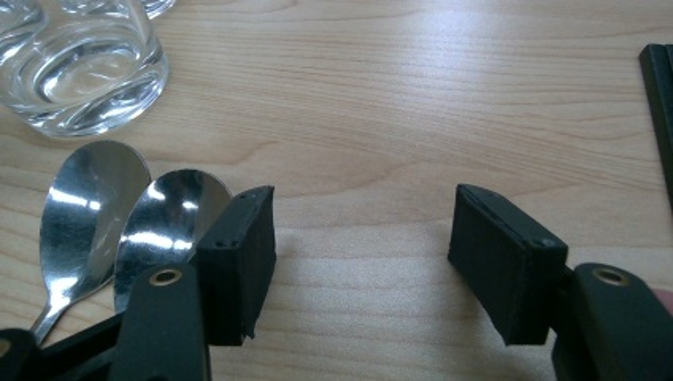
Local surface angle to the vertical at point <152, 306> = 56 deg
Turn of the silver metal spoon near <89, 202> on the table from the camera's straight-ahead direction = 22 deg
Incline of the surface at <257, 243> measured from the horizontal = 90 deg
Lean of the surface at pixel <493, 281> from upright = 9 deg
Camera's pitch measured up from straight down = 31 deg
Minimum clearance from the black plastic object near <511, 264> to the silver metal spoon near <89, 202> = 0.095 metres
